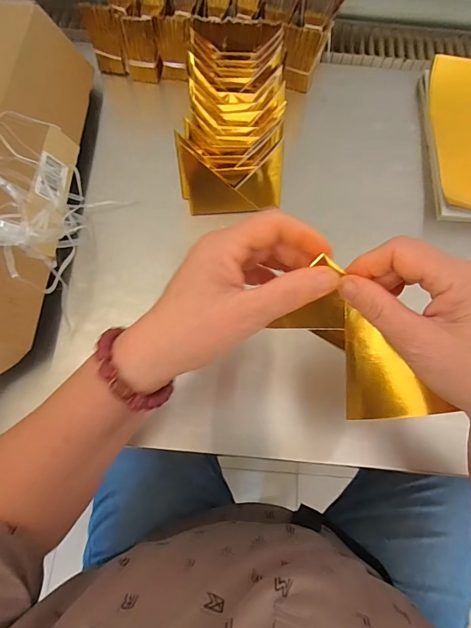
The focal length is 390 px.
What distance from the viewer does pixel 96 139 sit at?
0.486m

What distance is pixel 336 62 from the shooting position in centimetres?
53.7

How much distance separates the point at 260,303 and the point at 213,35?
37.4 centimetres

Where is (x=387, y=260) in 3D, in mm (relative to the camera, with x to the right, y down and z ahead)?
(93, -33, 240)

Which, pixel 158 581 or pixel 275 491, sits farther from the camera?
pixel 275 491

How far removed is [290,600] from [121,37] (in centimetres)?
55.6

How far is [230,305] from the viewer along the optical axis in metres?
0.227

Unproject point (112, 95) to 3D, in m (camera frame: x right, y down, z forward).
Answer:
(-0.159, -0.283, 0.509)

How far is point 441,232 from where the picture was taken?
1.456 ft

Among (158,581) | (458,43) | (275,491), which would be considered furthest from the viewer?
(275,491)

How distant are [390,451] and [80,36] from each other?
0.579 meters

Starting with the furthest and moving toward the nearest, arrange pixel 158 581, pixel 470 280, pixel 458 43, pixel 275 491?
pixel 275 491 > pixel 458 43 > pixel 158 581 > pixel 470 280

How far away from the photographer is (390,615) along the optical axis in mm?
237

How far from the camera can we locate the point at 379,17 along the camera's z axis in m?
0.556

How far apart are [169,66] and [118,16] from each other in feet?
0.253

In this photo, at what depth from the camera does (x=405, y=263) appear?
23.3 cm

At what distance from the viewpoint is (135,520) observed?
0.453m

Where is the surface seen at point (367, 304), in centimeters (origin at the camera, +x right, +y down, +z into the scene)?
(8.2, -0.6, 24.3)

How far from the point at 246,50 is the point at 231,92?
53 mm

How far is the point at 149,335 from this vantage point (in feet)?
0.771

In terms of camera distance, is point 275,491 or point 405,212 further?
point 275,491

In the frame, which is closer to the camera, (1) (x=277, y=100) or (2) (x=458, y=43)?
(1) (x=277, y=100)

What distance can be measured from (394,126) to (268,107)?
176mm
